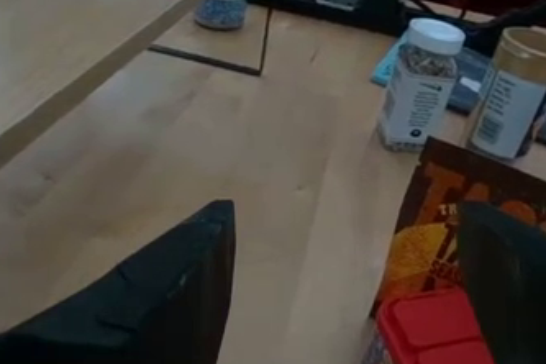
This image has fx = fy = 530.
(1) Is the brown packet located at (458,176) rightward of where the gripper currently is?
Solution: yes
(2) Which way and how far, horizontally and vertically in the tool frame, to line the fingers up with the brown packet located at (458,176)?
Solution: right 6.2 centimetres and down 4.6 centimetres
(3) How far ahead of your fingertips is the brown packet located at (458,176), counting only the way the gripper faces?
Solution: 12.7 centimetres
